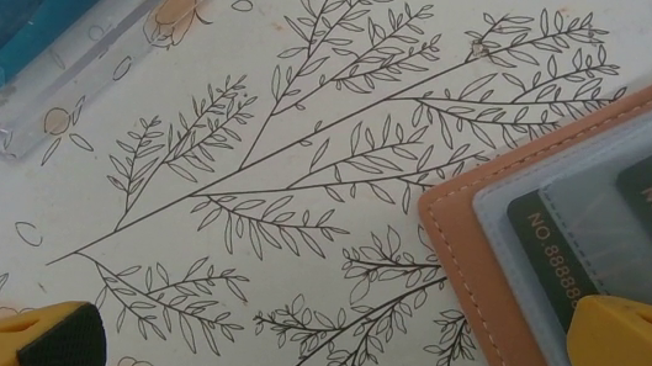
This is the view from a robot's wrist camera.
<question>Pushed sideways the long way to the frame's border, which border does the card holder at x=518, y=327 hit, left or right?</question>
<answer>Left</answer>
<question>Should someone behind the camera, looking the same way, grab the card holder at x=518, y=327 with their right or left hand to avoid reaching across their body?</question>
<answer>Right</answer>
